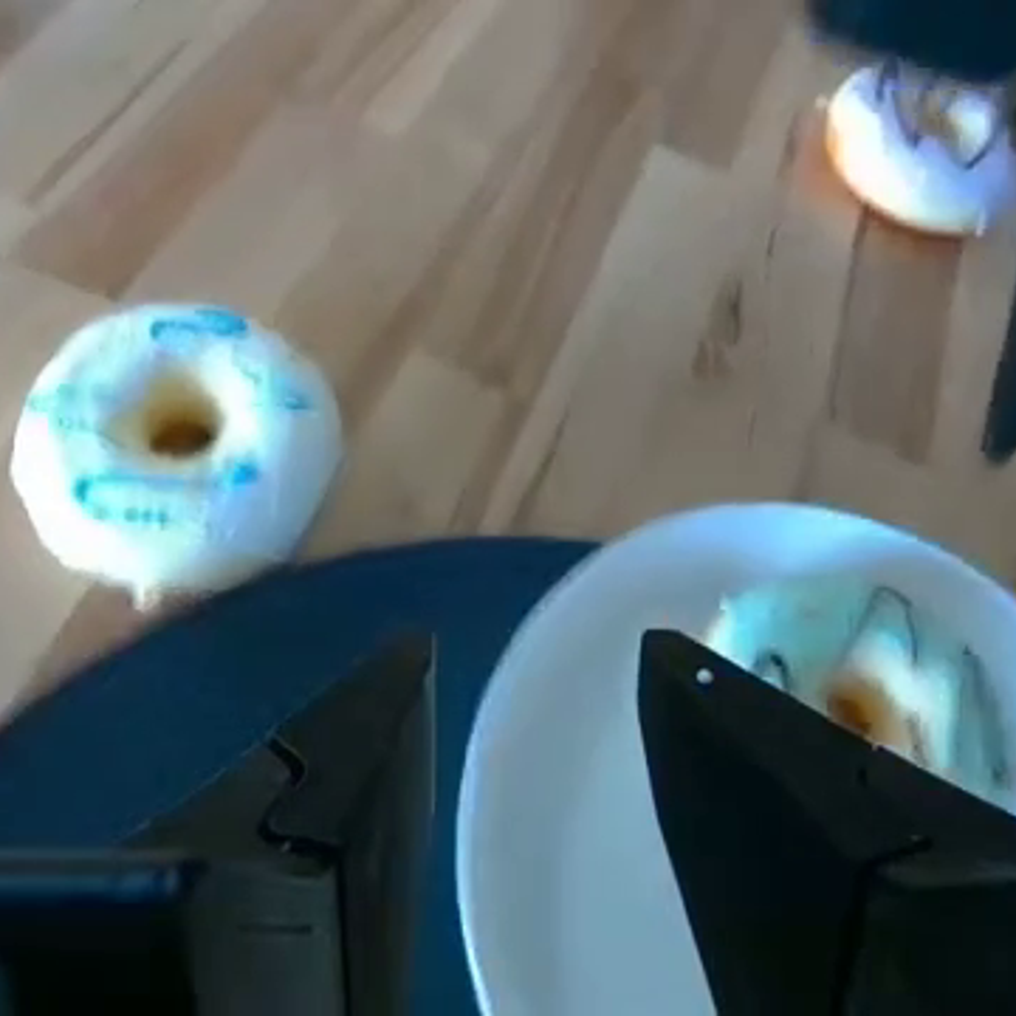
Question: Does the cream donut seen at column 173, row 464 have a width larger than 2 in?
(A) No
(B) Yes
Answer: B

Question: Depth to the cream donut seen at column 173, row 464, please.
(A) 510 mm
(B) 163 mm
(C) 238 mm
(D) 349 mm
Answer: C

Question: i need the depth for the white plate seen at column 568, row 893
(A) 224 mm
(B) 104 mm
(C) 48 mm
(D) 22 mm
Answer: A

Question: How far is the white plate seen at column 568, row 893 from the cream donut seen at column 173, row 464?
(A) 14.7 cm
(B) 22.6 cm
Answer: A

